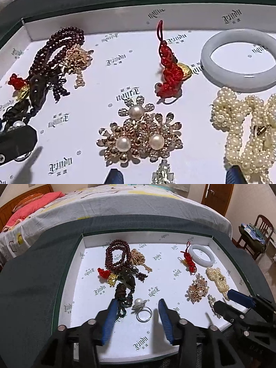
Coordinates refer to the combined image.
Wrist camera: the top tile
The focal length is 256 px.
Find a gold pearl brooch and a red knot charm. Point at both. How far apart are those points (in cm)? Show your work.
Gold pearl brooch: at (140, 138), depth ≈ 15.0 cm
Red knot charm: at (169, 70), depth ≈ 18.6 cm
Gap across the image ≈ 4.9 cm
Depth gap = 18.6 − 15.0 = 3.6 cm
Total distance = √(gap across the image² + depth gap²) = √(4.9² + 3.6²) = 6.1 cm
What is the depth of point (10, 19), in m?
0.402
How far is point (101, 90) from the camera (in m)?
0.200
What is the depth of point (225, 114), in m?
0.157
